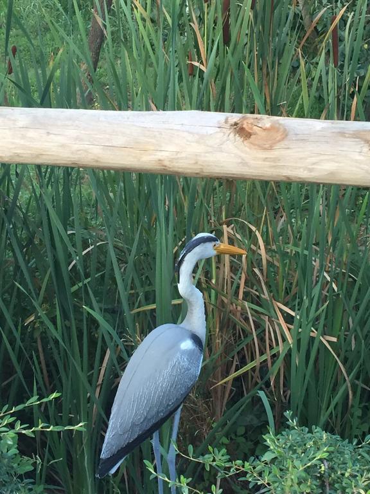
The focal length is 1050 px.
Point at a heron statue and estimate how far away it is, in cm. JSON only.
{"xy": [162, 372], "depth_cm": 239.6}
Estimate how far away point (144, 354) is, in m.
2.359
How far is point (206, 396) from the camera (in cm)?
287.9
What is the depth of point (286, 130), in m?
2.066
